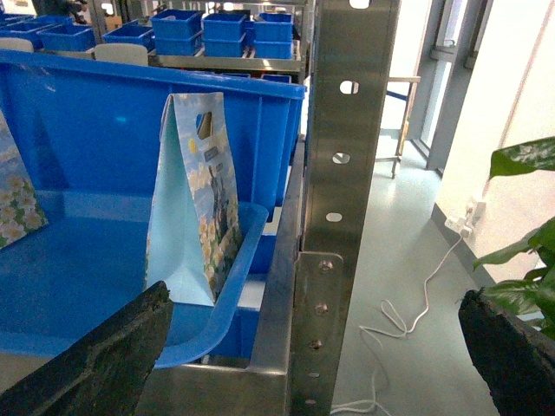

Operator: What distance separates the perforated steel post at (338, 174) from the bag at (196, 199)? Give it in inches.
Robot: 4.1 in
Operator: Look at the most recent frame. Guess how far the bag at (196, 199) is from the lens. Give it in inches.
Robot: 9.4 in
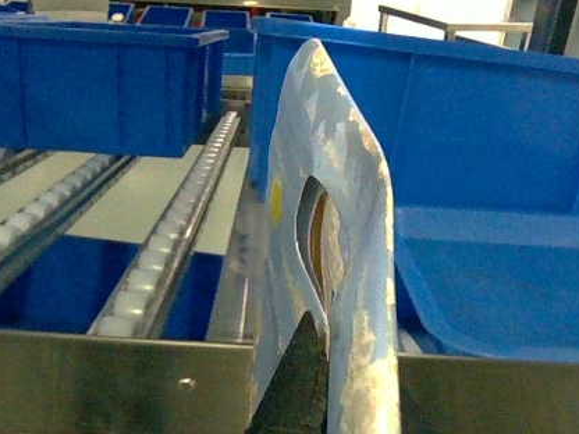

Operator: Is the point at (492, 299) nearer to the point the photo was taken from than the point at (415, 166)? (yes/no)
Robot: yes
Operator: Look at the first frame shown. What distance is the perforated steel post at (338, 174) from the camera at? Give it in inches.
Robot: 10.1 in
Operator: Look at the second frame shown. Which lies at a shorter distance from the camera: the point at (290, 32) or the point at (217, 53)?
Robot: the point at (290, 32)
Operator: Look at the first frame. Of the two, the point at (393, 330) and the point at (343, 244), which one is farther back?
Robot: the point at (393, 330)
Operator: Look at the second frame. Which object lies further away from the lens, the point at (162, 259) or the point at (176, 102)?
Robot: the point at (176, 102)
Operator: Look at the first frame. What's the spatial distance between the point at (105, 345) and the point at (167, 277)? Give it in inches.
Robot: 7.8 in
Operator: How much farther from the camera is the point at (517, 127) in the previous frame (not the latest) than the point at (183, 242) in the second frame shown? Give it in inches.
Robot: 29.4 in
